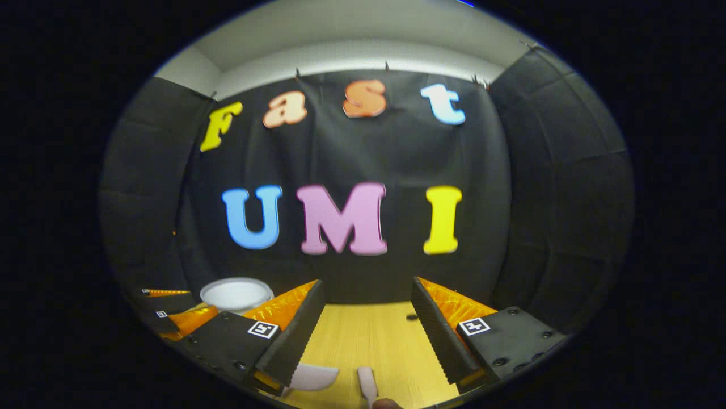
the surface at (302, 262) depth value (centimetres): 42.7
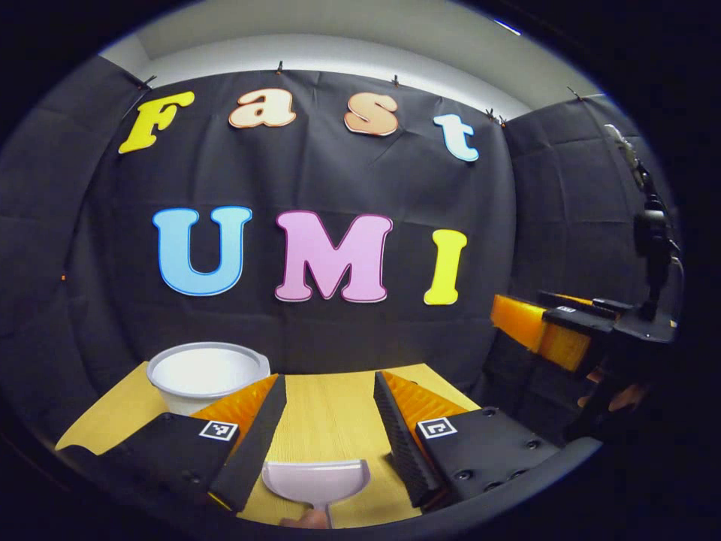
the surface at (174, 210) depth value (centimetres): 42.7
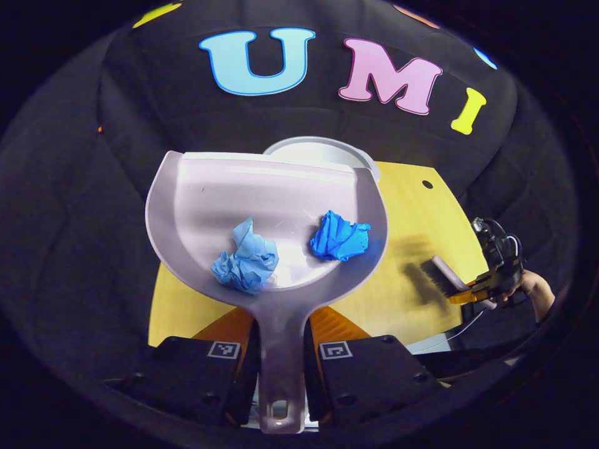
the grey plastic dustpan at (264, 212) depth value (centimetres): 16.4
